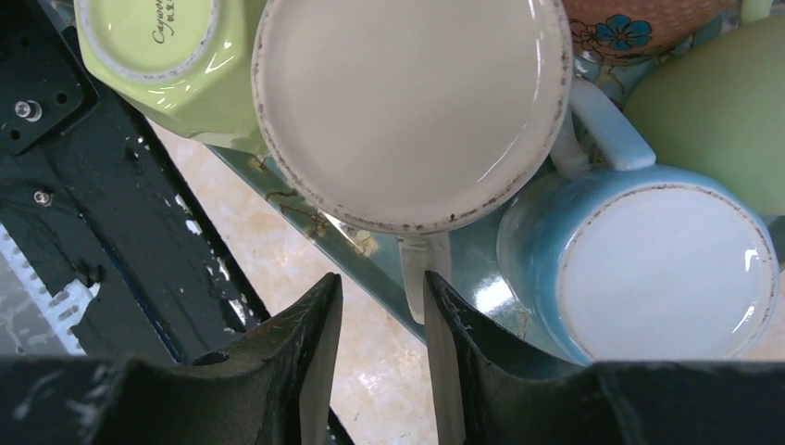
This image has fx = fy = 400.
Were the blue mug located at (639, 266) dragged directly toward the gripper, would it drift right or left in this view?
Left.
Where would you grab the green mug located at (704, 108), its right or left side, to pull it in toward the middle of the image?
Left.
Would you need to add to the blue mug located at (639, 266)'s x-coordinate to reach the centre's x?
No.
